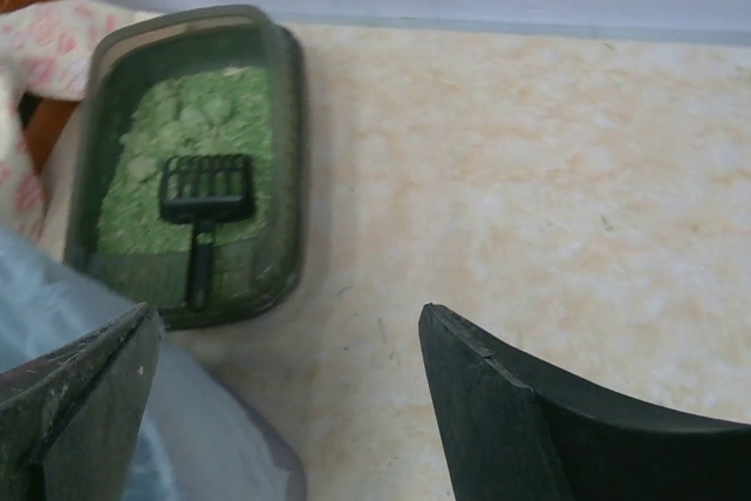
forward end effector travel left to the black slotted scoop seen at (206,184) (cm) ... 29.9
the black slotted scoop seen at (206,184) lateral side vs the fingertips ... left
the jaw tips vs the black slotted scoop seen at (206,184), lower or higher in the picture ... lower
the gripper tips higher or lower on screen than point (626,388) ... higher
